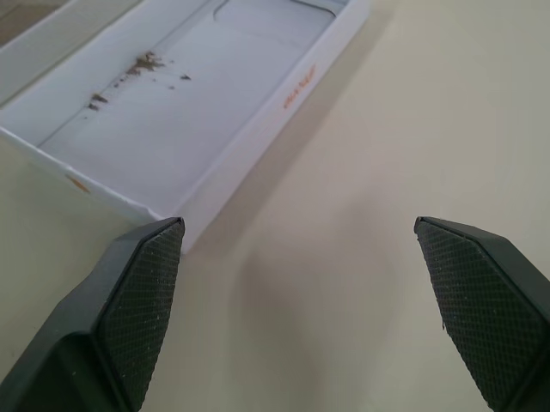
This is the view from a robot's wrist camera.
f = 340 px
Measured from the camera, the spot at pixel (251, 346) is 11.9 cm away.
Of the pair the spot at pixel (130, 237) and the spot at pixel (259, 324), the one farther out is the spot at pixel (259, 324).
The estimated distance from the spot at pixel (94, 25) to the spot at pixel (251, 346) is 20.1 cm.
Looking at the spot at pixel (291, 91) and the spot at pixel (94, 25), what sits nearer the lens is the spot at pixel (291, 91).
Measured from the camera, the farther of the spot at pixel (533, 315) and the spot at pixel (296, 295) is the spot at pixel (296, 295).
